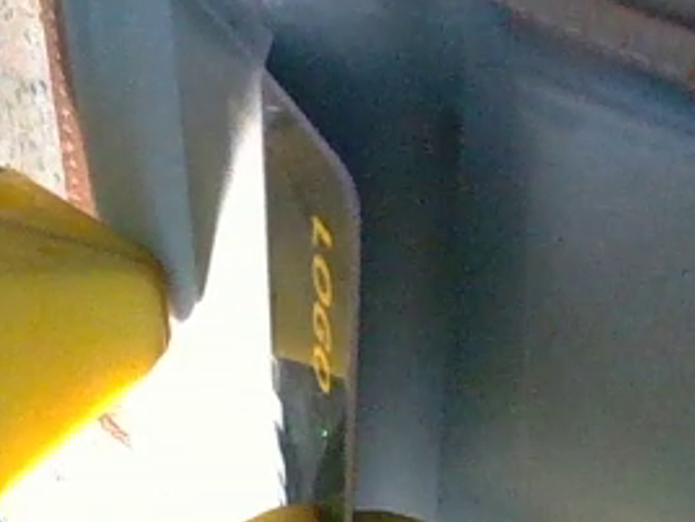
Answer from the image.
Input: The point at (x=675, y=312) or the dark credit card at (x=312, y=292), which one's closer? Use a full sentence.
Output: Weighing the dark credit card at (x=312, y=292) against the point at (x=675, y=312) for camera distance, the nearer is the point at (x=675, y=312).
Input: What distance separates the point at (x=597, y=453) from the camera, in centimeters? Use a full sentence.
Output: In camera coordinates, the point at (x=597, y=453) has a depth of 9.1 centimeters.
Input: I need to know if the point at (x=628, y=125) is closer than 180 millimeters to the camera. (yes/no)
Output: Yes
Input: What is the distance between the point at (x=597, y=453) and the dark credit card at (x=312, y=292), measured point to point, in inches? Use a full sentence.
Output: The point at (x=597, y=453) and the dark credit card at (x=312, y=292) are 1.2 inches apart.
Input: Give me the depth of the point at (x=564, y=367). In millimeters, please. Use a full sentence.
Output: The camera sees the point at (x=564, y=367) at a depth of 90 millimeters.
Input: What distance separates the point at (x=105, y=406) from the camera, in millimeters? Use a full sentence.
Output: Relative to the camera, the point at (x=105, y=406) sits at a depth of 132 millimeters.
